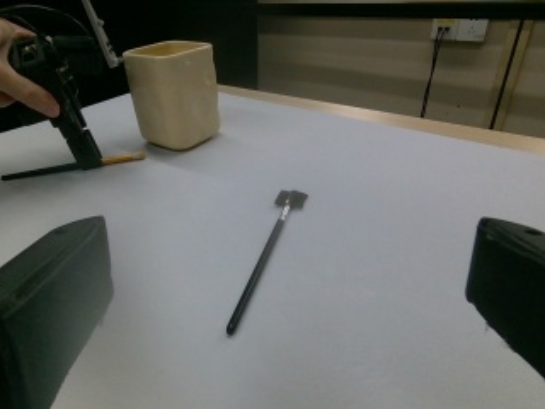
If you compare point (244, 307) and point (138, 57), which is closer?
point (244, 307)

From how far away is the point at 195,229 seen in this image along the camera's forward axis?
0.31m

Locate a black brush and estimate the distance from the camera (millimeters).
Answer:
(263,259), 268 millimeters

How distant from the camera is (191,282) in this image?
25.6cm

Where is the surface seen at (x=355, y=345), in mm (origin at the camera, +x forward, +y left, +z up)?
(210, -46, -79)

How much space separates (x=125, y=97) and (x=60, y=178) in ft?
0.97

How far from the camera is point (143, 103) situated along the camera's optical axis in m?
0.42

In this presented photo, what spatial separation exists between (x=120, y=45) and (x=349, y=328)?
3.378ft

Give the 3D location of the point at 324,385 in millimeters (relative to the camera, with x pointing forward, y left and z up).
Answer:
(190, -26, -93)

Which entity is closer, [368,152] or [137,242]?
[137,242]

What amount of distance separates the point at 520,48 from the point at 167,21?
44.54 inches

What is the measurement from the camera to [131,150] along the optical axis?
0.45m

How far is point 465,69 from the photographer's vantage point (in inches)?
52.66

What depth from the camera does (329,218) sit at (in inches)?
12.27

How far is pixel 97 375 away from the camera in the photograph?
0.649 ft

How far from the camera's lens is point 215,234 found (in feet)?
0.98

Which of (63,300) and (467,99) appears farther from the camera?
(467,99)

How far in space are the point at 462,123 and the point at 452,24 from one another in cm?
35.6
